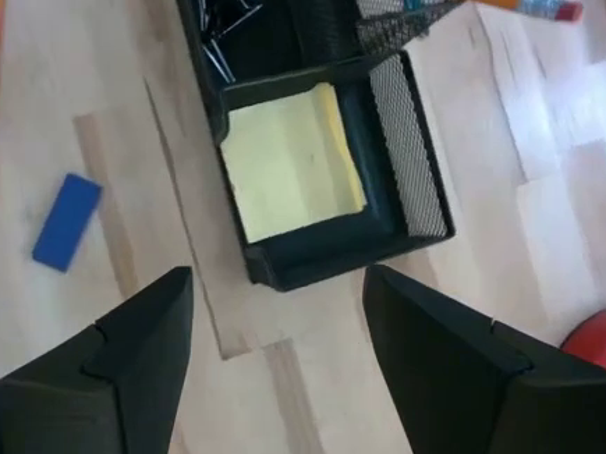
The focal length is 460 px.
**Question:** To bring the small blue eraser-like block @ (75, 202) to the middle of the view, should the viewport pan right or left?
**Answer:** left

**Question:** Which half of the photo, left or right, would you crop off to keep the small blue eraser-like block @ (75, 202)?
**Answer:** right

